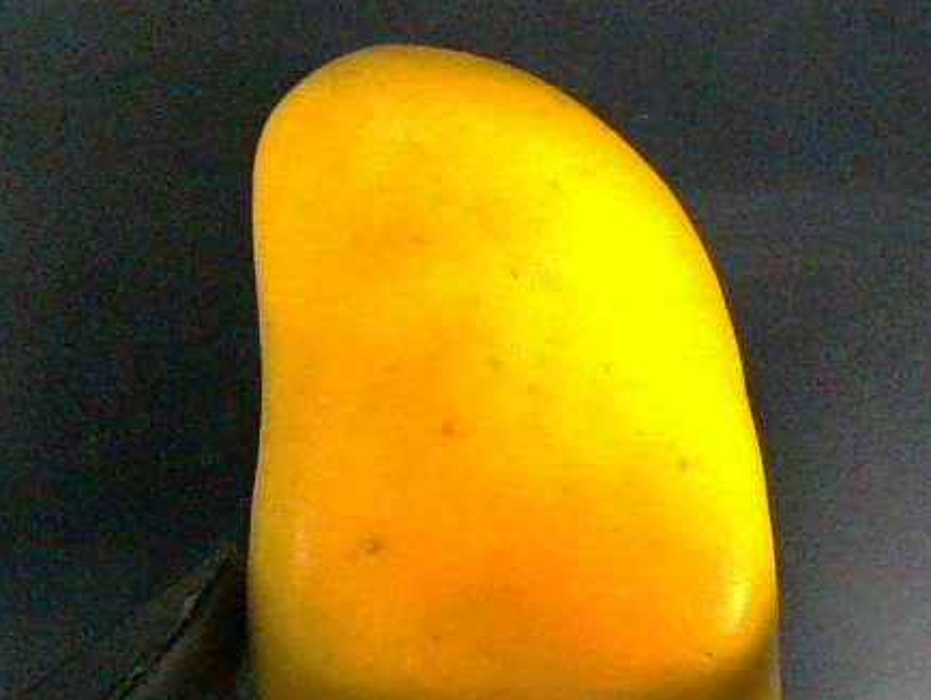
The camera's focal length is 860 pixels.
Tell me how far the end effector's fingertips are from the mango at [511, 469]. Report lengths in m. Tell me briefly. Measured at the fingertips, my distance to the mango at [511, 469] is 0.026 m.
